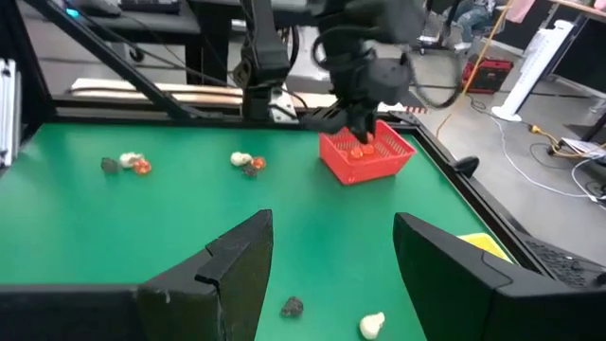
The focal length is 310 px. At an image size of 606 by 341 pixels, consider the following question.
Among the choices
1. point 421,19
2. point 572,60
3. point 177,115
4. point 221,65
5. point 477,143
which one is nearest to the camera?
point 421,19

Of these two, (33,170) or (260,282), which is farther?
(33,170)

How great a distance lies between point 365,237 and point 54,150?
1.609 ft

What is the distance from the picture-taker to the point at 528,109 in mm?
3431

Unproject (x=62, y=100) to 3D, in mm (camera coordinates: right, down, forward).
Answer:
(-429, -124, 534)

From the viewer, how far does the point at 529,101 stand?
11.934ft

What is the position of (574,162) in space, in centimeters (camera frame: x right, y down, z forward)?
(230.7, -8.0, 263.1)

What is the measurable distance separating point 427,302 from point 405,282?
1.4cm

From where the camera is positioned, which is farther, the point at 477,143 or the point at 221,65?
the point at 477,143

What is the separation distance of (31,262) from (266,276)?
0.378 metres

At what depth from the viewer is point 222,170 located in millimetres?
505

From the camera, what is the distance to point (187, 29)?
2.661ft

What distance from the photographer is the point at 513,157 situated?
2.522 m

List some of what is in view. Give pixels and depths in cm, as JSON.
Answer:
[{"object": "small black trinket", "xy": [291, 306], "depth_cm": 34.1}]

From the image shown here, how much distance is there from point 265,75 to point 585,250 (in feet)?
7.266

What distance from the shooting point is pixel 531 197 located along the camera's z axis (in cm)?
213.0

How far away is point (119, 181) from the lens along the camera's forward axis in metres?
0.446

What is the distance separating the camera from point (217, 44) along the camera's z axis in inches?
34.59
